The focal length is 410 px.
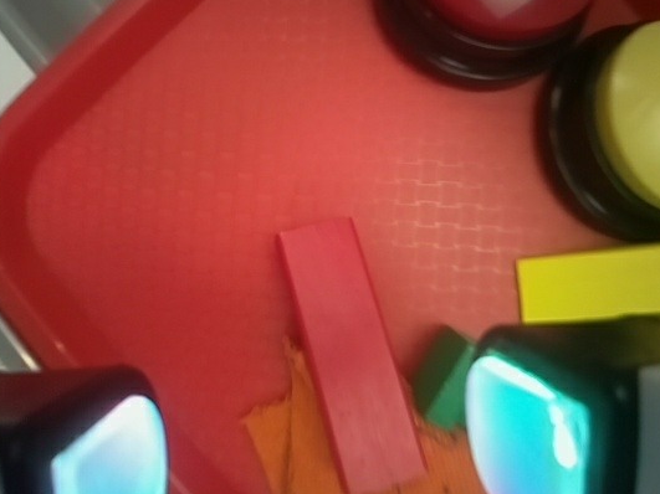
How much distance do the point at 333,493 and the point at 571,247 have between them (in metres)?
0.13

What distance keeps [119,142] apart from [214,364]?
9.9cm

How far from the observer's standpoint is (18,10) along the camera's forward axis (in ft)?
0.56

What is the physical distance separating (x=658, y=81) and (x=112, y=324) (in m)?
0.22

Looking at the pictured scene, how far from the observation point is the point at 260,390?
162 mm

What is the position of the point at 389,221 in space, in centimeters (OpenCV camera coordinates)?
(2.3, -1.0, 16.1)

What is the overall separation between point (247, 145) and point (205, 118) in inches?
0.82

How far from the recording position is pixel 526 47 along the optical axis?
139 mm

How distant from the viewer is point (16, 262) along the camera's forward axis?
0.511 ft

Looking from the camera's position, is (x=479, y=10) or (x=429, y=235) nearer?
(x=479, y=10)

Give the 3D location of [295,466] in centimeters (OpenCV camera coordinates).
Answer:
(-1.3, 8.3, 15.2)

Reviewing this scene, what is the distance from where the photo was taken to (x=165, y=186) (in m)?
0.16

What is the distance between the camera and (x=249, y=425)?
0.522 feet

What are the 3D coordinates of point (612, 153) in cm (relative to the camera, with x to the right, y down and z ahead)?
(9.4, -3.1, 13.2)

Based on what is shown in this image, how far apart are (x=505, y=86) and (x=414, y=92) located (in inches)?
1.39

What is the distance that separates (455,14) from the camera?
13.2 centimetres

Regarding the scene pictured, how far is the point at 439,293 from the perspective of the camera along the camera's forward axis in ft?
0.53

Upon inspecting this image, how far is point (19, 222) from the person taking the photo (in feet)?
0.53

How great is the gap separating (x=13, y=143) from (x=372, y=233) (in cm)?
14.7
